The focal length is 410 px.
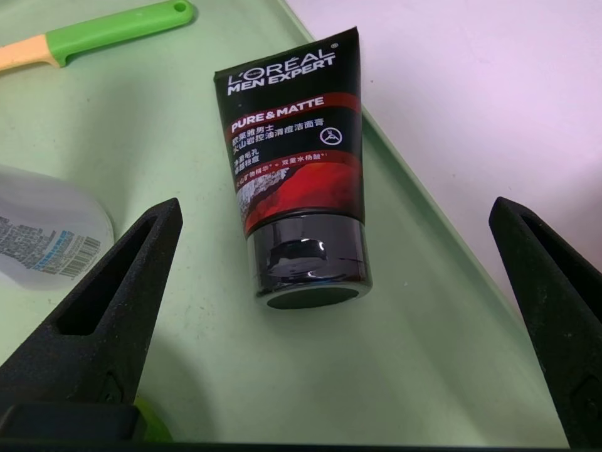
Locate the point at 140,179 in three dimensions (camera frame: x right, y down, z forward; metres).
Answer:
(-0.081, -0.023, 0.204)

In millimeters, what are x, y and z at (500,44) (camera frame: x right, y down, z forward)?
(110, -100, 225)

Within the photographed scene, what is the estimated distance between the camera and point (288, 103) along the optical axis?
0.594 ft

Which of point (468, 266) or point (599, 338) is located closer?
point (599, 338)

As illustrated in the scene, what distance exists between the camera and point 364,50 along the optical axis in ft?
0.733

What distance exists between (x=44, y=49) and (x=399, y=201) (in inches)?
7.68

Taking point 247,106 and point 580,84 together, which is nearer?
point 247,106

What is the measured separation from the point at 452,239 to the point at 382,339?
2.22 inches

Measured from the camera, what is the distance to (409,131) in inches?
8.32

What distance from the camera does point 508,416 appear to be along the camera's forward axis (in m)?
0.176

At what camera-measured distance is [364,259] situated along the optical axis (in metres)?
0.153

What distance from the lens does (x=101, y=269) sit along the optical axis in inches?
3.37

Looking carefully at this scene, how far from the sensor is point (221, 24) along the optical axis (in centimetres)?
22.5

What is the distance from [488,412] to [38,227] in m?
0.195

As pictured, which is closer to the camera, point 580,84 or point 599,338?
point 599,338

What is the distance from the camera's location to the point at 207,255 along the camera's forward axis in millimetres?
194

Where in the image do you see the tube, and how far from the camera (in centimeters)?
[296, 163], 16.0 centimeters
